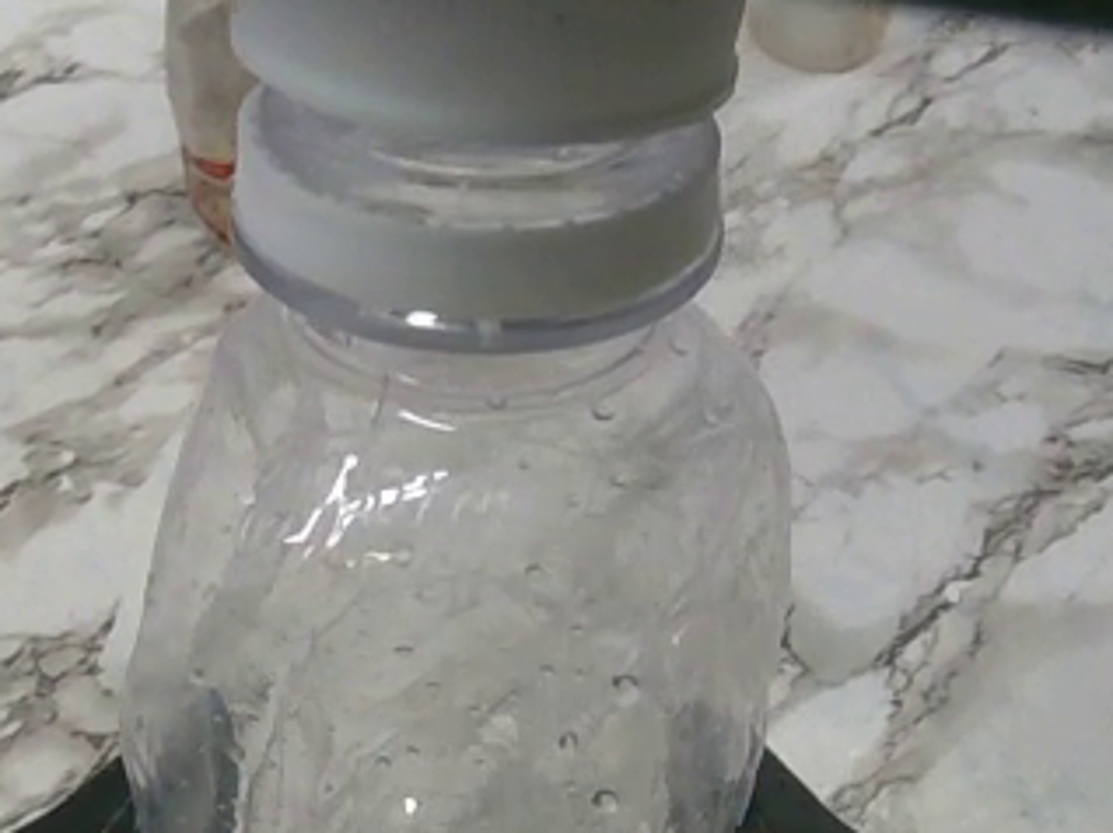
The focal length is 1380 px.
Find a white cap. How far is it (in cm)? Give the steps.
Position in the image: (428, 40)
Endpoints: (235, 10), (734, 78)
Size in pixels = √((734 - 235)² + (78 - 10)²) = 504 px
True size ≈ 3.1 cm
Distance from the camera = focal length · true size / size in pixels = 1380 · 3.1 / 504 = 8.5 cm
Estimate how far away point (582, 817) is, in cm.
9.6
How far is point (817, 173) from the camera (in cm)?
47.7
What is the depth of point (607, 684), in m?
0.095
